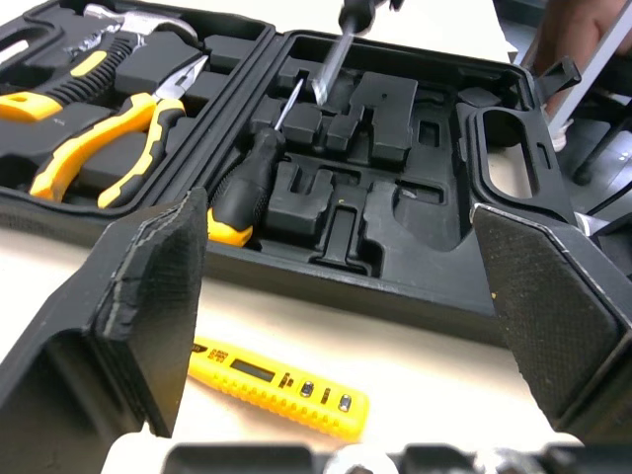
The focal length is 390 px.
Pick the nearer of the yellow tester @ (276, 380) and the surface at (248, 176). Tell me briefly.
The yellow tester @ (276, 380) sits closer.

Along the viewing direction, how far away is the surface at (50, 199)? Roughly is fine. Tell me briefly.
Somewhere near 0.19m.

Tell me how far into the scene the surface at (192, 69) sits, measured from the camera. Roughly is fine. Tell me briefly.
0.27m or so.

